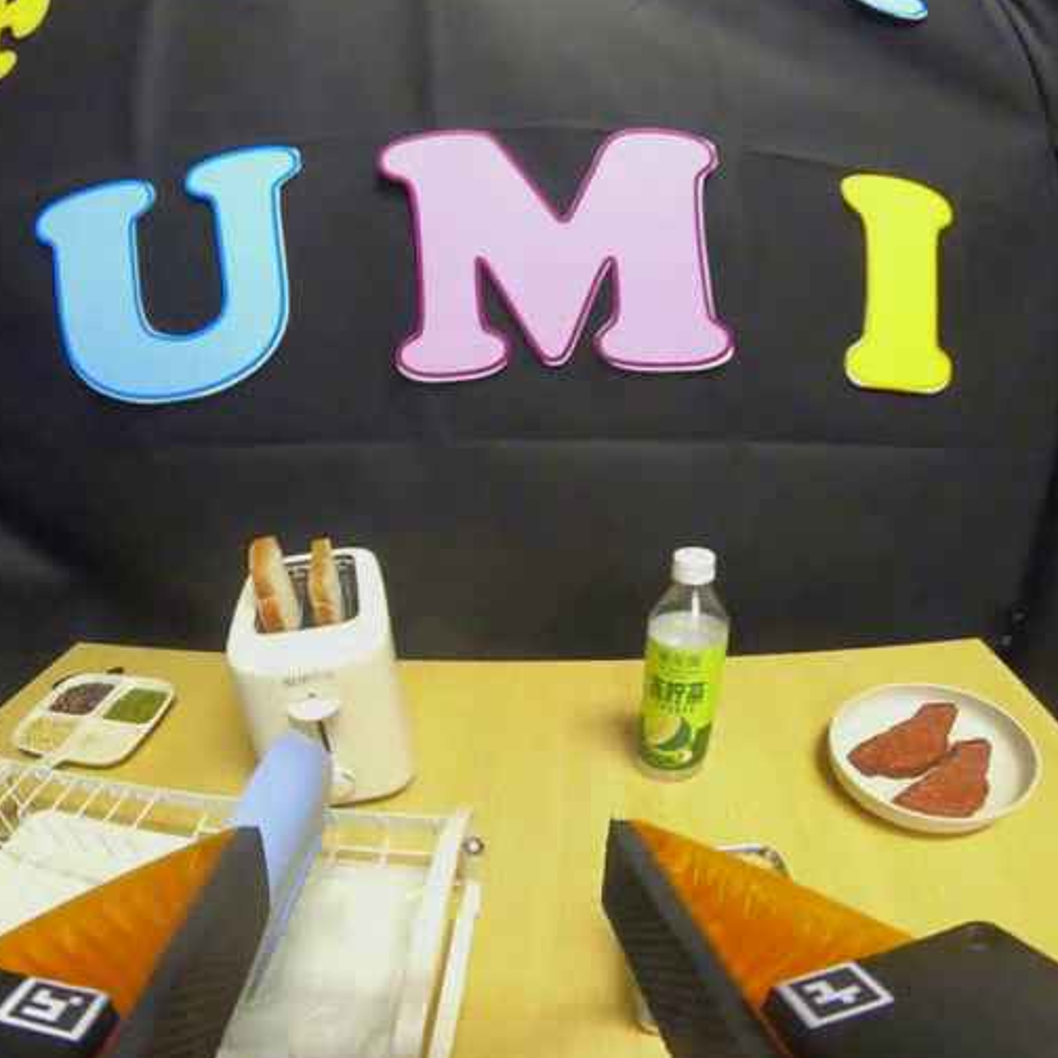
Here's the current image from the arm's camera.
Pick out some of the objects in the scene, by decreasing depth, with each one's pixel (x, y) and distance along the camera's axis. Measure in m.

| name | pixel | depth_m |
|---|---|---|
| blue letter U | [110, 343] | 0.662 |
| pink letter M | [636, 219] | 0.599 |
| white divided plate | [99, 741] | 0.589 |
| yellow letter I | [903, 219] | 0.568 |
| white divided plate | [878, 714] | 0.531 |
| bread slice | [278, 604] | 0.517 |
| red meat slice | [920, 743] | 0.473 |
| green plastic bottle | [686, 638] | 0.466 |
| white toaster | [337, 684] | 0.464 |
| red meat slice | [958, 787] | 0.409 |

